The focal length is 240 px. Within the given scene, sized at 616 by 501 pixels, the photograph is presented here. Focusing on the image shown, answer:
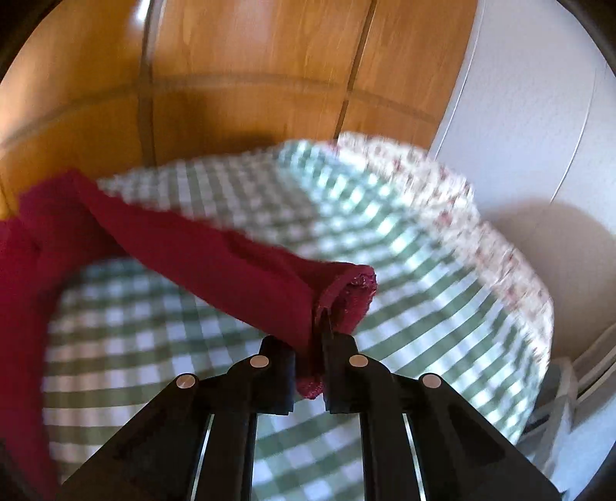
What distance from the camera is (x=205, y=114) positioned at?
1.109 feet

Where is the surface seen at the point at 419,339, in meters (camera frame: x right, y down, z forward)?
(0.106, 0.078, 0.203)

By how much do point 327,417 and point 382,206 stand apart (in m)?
0.27

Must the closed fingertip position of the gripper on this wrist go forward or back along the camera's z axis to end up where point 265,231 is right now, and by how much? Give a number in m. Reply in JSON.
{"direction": "forward", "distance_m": 0.133}

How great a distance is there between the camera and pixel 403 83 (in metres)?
0.45

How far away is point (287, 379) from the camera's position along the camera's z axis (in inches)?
2.91

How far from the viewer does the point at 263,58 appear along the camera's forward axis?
0.30 metres

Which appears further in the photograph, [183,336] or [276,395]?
[183,336]

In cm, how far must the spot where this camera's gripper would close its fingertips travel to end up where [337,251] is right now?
15.0

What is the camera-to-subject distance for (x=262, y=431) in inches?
4.90

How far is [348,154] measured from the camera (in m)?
0.44

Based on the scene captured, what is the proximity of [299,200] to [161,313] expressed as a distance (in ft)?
0.73

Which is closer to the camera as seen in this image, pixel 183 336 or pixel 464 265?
pixel 183 336

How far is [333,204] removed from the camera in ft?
1.08

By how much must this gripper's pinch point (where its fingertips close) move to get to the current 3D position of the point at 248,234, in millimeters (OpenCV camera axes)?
(-66, -62, 123)

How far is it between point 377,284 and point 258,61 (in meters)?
0.41

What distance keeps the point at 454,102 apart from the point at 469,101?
0.06 metres

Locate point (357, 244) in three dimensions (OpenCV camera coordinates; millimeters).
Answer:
(59, -17, 285)

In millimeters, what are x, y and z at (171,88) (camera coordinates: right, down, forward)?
(-227, -280, 269)

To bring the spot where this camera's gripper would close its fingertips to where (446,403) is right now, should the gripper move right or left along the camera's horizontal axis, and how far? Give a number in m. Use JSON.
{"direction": "right", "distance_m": 0.039}

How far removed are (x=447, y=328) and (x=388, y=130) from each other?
21.07 inches

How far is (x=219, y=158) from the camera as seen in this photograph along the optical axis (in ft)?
1.14

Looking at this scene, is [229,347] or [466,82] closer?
[229,347]

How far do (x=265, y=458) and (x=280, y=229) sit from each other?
0.741ft

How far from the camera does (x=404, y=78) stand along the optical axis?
1.424 feet

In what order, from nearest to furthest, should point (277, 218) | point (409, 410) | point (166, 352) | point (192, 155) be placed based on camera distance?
point (409, 410)
point (166, 352)
point (277, 218)
point (192, 155)

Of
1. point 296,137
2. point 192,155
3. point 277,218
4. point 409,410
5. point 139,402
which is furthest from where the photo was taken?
point 296,137
